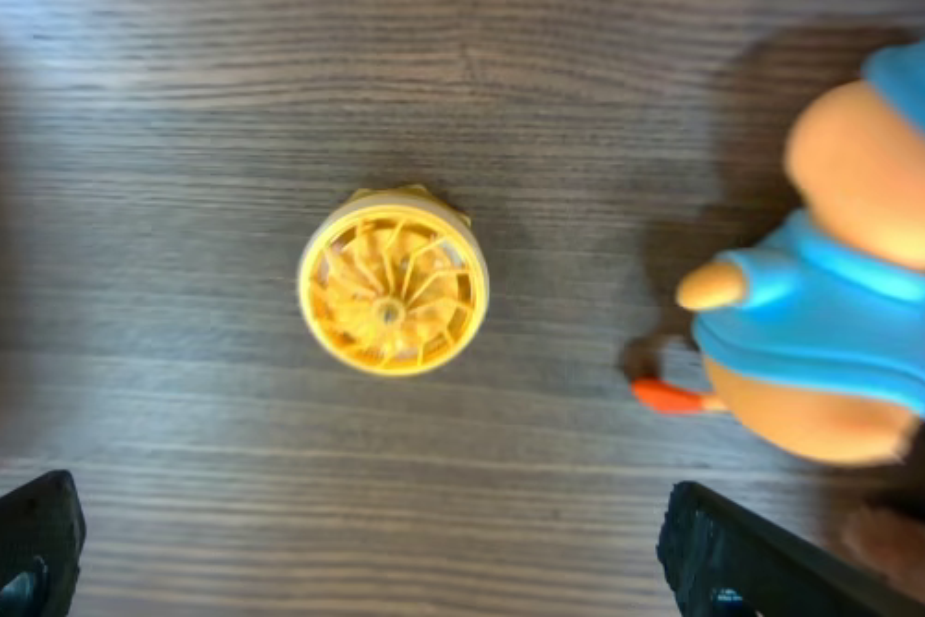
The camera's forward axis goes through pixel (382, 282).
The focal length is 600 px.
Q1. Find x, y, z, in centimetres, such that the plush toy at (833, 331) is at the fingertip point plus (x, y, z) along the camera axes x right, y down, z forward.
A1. (10.3, -2.4, 4.1)

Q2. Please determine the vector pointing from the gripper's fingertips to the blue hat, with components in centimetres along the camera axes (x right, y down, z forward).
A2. (11.1, -7.7, 2.6)

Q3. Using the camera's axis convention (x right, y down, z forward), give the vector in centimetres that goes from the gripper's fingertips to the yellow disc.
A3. (0.3, -3.5, 6.2)

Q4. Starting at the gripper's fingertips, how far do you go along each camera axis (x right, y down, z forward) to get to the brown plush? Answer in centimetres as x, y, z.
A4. (16.8, 5.0, 9.0)

